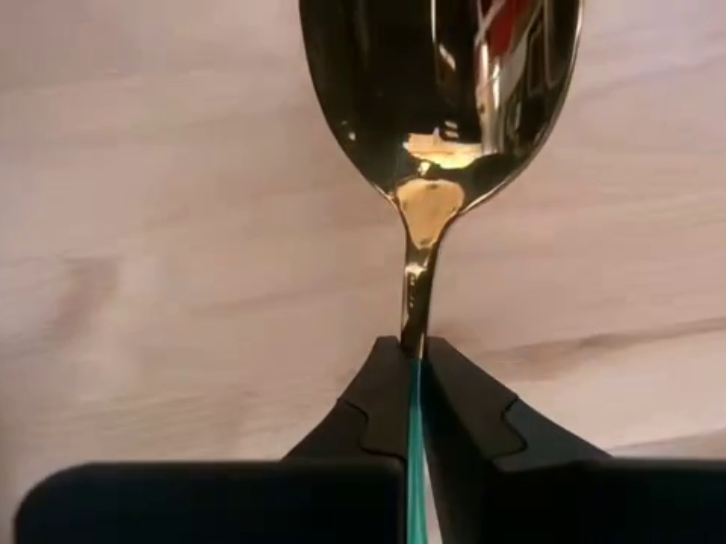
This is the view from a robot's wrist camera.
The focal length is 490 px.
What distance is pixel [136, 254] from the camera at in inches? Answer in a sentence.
I'd estimate 5.6 inches.
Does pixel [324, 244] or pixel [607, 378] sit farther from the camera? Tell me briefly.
Probably pixel [607, 378].
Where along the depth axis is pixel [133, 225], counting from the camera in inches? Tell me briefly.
Estimated at 5.5 inches.
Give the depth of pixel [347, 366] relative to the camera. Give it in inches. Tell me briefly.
Somewhere near 6.3 inches.
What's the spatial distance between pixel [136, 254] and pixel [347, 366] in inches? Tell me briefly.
Approximately 2.8 inches.
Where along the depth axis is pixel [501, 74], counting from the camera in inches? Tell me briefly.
3.8 inches.
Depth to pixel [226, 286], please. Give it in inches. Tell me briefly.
Approximately 5.8 inches.
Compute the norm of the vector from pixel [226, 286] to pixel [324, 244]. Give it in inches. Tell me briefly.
Roughly 1.3 inches in a straight line.
